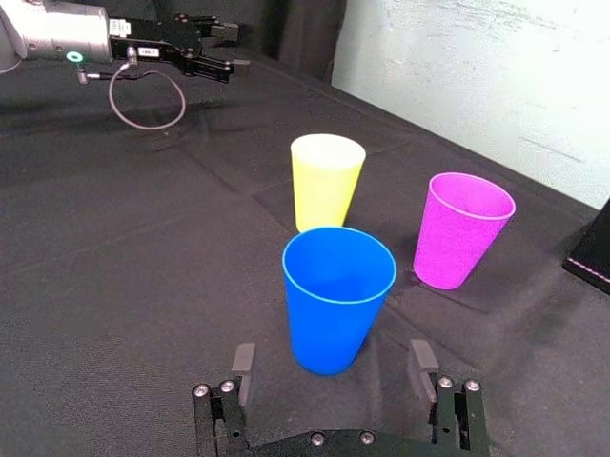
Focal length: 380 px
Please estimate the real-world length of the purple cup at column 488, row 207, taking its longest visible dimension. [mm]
roughly 93 millimetres
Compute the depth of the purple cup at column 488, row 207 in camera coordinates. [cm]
roughly 31 centimetres
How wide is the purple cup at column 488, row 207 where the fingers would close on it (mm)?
roughly 53 millimetres
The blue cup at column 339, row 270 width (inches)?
roughly 2 inches
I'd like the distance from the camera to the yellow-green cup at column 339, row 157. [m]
roughly 0.34 metres
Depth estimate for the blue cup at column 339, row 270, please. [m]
roughly 0.25 metres
